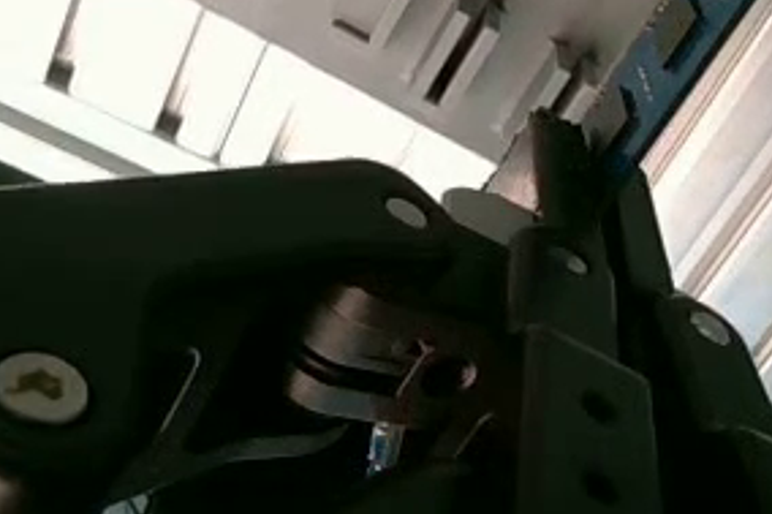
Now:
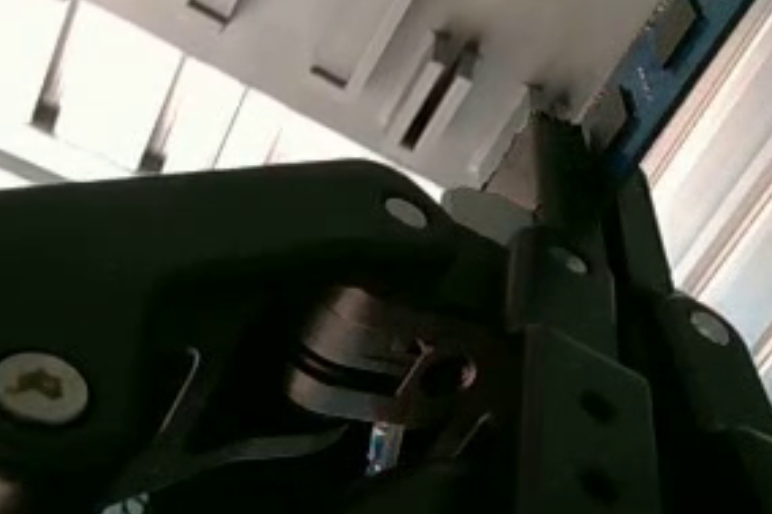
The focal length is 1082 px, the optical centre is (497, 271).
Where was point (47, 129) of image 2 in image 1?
[62, 88]
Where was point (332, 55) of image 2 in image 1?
[355, 8]
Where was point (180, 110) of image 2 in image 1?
[198, 66]
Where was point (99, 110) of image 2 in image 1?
[115, 67]
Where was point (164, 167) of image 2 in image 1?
[181, 126]
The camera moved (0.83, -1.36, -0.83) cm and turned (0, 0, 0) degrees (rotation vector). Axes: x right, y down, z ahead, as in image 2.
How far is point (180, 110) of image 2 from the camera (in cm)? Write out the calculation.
Match in image 1: (198, 66)
Lens distortion: small
Corrected for the turn = (198, 66) rotated by (0, 0, 0) degrees = (198, 66)
Shift in y = 66 − 110 = -44 px
Pixels from centre = 66 − 271 = -205 px
Depth = (focal length × move down − pixels from centre × move ahead) ÷ shift = (1082 × (-1.36) − (-205) × (-0.83)) ÷ (-44) = (-1471.52 − 170.15) ÷ (-44) = -1641.67 ÷ (-44) = 37.3 cm
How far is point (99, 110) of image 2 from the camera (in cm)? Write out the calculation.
Match in image 1: (115, 67)
Lens distortion: small
Corrected for the turn = (115, 67) rotated by (0, 0, 0) degrees = (115, 67)
Shift in y = 67 − 110 = -43 px
Pixels from centre = 67 − 271 = -204 px
Depth = (focal length × move down − pixels from centre × move ahead) ÷ shift = (1082 × (-1.36) − (-204) × (-0.83)) ÷ (-43) = (-1471.52 − 169.32) ÷ (-43) = -1640.84 ÷ (-43) = 38.2 cm
